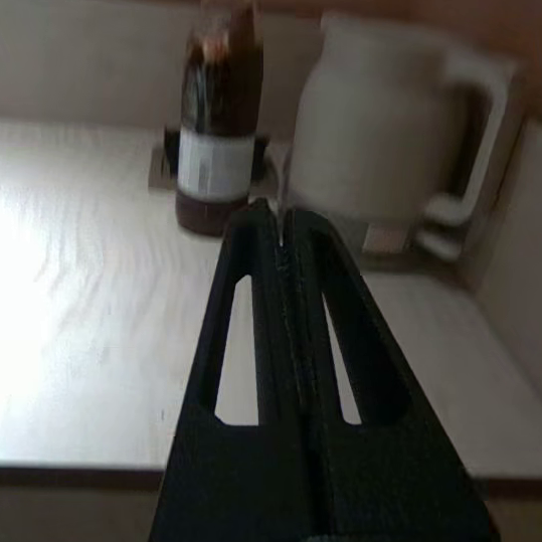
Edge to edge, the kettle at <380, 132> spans 17.0 cm.
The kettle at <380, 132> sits 48.2 cm from the camera.
